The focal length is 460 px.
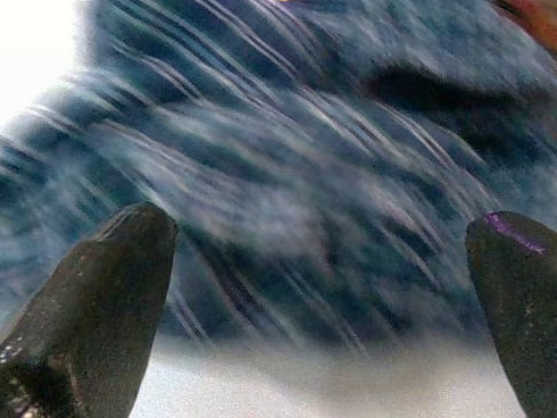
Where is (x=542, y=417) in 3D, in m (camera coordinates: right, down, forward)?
(0.042, 0.033, 0.073)

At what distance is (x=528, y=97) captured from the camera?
21.2 cm

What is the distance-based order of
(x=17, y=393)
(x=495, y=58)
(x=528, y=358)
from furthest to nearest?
(x=495, y=58) → (x=528, y=358) → (x=17, y=393)

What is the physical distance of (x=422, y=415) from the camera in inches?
5.63

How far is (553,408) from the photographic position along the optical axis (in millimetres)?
70

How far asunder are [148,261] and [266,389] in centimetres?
7.9

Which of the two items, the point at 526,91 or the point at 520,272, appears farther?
the point at 526,91

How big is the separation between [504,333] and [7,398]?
81mm

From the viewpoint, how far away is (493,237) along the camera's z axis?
0.089m

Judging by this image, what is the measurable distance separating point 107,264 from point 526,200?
0.557ft

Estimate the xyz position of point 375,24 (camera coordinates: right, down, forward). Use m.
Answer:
(0.046, -0.088, 0.219)

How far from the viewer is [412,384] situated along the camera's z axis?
149 millimetres

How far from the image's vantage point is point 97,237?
0.079 meters

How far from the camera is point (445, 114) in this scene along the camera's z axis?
20.3 centimetres

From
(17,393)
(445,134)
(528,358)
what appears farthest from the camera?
(445,134)

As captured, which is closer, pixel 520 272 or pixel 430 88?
pixel 520 272

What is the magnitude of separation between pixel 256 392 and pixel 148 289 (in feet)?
0.246

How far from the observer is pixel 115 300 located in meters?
0.070

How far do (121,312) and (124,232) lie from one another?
0.015 m

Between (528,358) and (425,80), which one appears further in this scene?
(425,80)

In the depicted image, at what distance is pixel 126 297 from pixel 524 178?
0.576 ft

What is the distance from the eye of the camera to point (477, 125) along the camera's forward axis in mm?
202

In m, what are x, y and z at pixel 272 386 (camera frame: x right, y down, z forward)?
(-0.002, 0.057, 0.146)
